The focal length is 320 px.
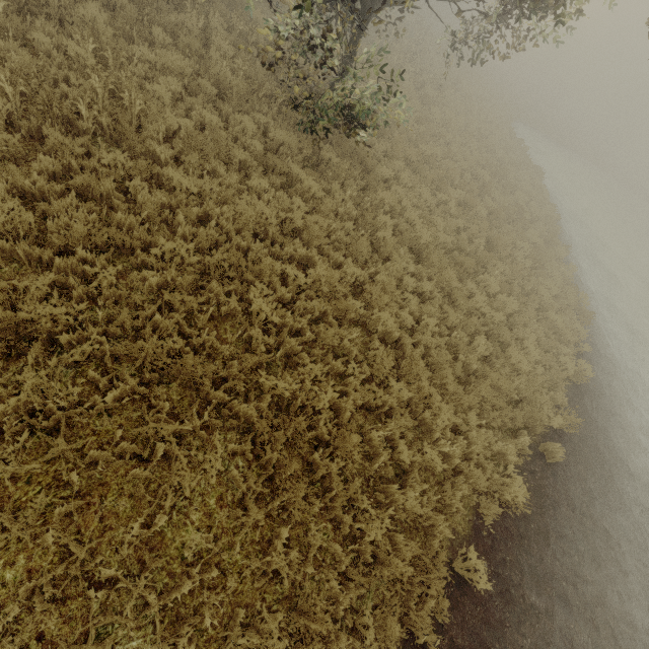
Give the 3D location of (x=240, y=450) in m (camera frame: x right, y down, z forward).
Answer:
(-1.13, 1.70, 4.37)

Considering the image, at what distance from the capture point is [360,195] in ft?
29.9

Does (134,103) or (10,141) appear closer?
(10,141)

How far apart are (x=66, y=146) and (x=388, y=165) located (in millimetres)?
8404

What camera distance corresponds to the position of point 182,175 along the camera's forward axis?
5.96m

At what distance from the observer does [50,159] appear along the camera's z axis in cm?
488

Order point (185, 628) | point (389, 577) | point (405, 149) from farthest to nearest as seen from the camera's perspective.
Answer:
point (405, 149) → point (389, 577) → point (185, 628)

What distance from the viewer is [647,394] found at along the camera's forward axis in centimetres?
1323

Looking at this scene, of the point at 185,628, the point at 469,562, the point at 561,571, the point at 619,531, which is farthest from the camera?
the point at 619,531

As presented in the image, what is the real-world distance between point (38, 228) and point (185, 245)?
6.40ft

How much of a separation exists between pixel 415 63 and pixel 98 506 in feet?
74.1

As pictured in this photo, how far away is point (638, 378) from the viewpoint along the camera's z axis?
13594 millimetres

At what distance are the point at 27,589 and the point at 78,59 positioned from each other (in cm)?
816

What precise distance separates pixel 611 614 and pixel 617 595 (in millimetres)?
512

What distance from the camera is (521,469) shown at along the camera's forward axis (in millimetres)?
7113

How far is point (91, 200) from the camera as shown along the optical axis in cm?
516

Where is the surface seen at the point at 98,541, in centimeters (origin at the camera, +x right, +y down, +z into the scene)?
(-227, 218, 326)

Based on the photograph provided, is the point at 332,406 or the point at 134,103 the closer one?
the point at 332,406

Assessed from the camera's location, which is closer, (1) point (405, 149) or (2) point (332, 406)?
(2) point (332, 406)

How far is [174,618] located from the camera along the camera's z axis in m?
3.34

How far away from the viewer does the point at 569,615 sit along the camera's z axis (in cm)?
588

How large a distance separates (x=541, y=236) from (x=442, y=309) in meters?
11.3
